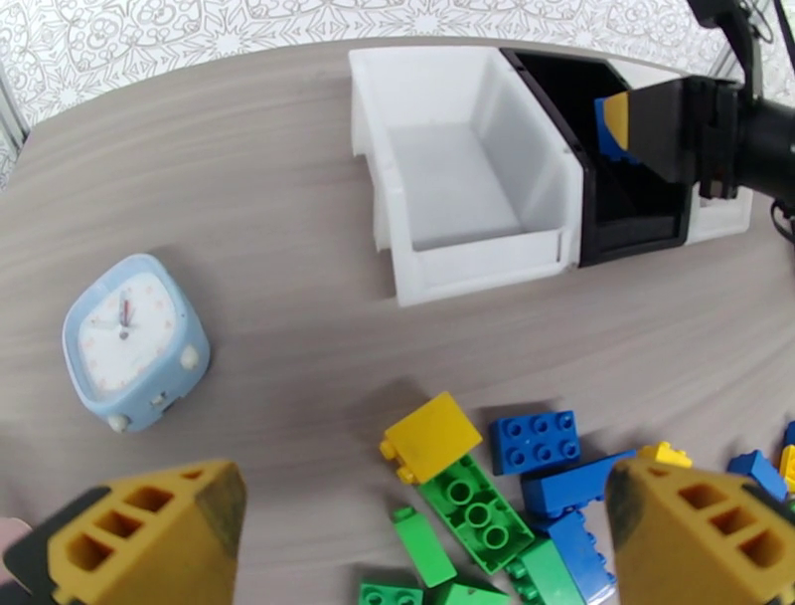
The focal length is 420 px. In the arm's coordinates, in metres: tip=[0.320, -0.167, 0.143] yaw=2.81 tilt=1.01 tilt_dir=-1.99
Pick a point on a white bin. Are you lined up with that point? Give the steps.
White bin: pixel (487, 264)
Where the gripper would land, going straight down: (386, 501)
Gap right in the picture: about 0.052 m
Gap up in the picture: about 0.128 m
Picture right, in the arm's axes = (cos(yaw), sin(yaw)) = (cos(2.81), sin(2.81)) = (-0.946, 0.326)
Picture up, in the arm's axes = (-sin(yaw), cos(yaw)) = (-0.326, -0.946)
Move = gap right * picture right + gap up * picture up = 0.052 * (-0.946, 0.326) + 0.128 * (-0.326, -0.946) = (-0.091, -0.104) m
Target = tip + move = (0.320, -0.167) + (-0.091, -0.104) = (0.229, -0.271) m
Length of the move = sqrt((-0.091)^2 + (-0.104)^2) = 0.138 m
Lined up (within 0.02 m)? 0.138 >= 0.02, so no
